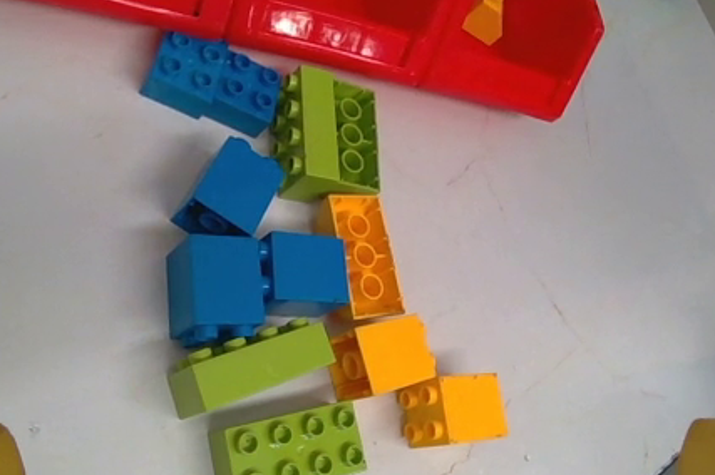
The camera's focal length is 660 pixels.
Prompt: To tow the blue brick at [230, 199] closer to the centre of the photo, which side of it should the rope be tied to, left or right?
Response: Right

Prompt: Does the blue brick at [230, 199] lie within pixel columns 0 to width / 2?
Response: Yes

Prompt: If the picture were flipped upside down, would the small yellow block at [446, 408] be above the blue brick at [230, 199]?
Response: Yes

